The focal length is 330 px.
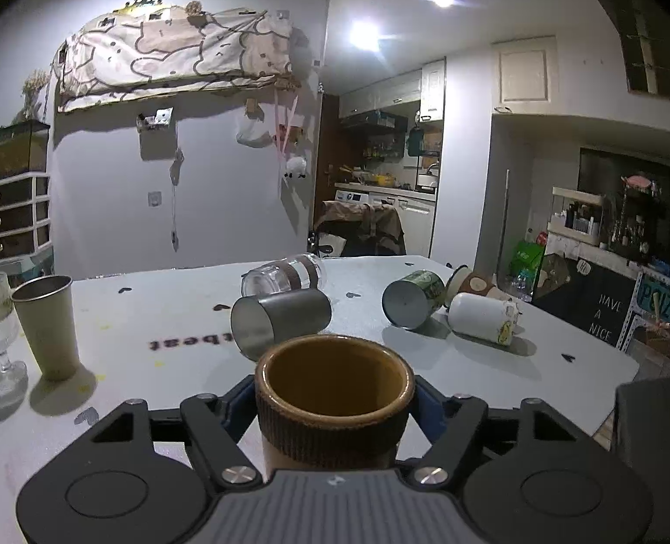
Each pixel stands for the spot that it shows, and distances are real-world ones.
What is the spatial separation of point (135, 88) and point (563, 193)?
1.96 m

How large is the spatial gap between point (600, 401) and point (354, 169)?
344.0 centimetres

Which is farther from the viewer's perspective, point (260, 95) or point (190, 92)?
point (260, 95)

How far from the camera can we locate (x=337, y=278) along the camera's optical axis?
0.64 metres

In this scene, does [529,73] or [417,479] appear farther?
[529,73]

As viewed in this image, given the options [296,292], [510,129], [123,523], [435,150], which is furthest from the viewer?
[435,150]

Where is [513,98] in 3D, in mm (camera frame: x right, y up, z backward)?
(950, 967, -1362)

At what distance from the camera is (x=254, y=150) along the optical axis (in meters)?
1.18

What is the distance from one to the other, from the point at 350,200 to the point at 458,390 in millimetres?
2949

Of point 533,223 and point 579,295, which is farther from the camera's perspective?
point 533,223

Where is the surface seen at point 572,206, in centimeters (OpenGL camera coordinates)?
(122.1, 37.6, -130.9)

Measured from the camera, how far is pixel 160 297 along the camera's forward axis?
19.16 inches

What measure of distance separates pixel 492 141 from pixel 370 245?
1.00 meters

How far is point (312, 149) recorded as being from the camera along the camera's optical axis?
50.51 inches

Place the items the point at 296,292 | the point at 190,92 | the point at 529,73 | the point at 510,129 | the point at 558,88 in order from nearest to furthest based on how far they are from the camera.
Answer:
the point at 296,292 → the point at 190,92 → the point at 558,88 → the point at 529,73 → the point at 510,129

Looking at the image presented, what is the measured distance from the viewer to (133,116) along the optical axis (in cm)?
92.6

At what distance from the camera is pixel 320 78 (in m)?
1.20

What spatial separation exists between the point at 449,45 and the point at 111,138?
1.94m

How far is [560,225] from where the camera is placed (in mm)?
1361

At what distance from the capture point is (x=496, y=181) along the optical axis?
1.70m

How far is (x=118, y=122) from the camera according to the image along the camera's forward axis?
0.91 m

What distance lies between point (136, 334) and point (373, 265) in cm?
54.1

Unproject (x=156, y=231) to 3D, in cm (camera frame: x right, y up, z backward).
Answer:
(-68.6, 17.0, -110.1)
